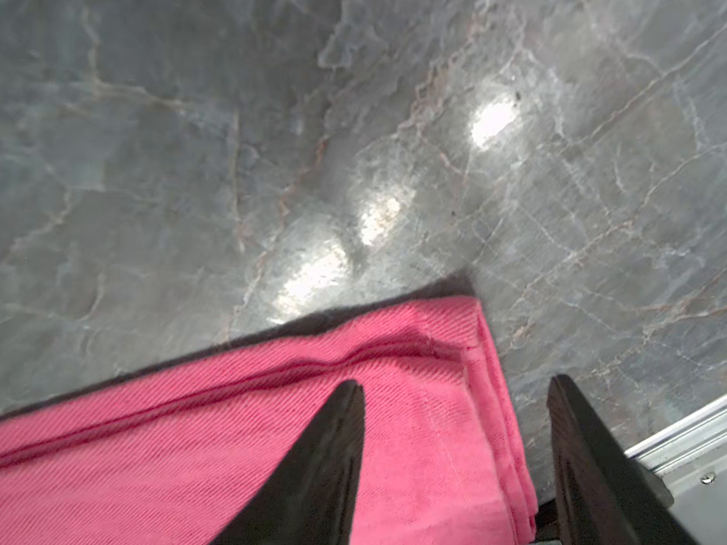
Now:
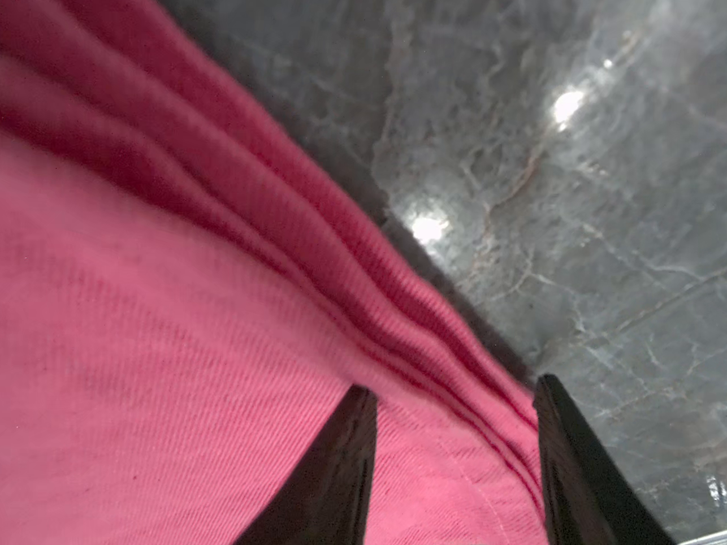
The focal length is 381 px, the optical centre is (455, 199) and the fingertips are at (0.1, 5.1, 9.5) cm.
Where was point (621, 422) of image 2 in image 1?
[585, 271]
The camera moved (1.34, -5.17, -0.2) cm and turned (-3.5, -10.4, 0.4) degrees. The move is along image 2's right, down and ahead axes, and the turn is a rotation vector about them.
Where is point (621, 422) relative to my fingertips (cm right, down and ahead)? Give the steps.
Same point in image 1: (585, 271)
Lens distortion: small
Corrected for the turn = (585, 271) rotated by (3.5, 10.4, -0.4) degrees = (667, 251)
Parallax in y = 251 - 422 = -171 px
Pixels from centre = 251 - 199 = 52 px
Depth = (focal length * move down - pixels from centre * move ahead) / parallax = (381 * (-5.17) - 52 * (-0.2)) / (-171) = (-1969.77 - (-10.4)) / (-171) = -1959.37 / (-171) = 11.5 cm
Right of the camera: about 5.0 cm
Down from the camera: about 6.3 cm
Offset = (right, down, depth) - fingertips = (5.0, 6.3, 11.5) - (0.1, 5.1, 9.5) = (4.9, 1.2, 2.0) cm
Would closing now pinch that exact spot? no
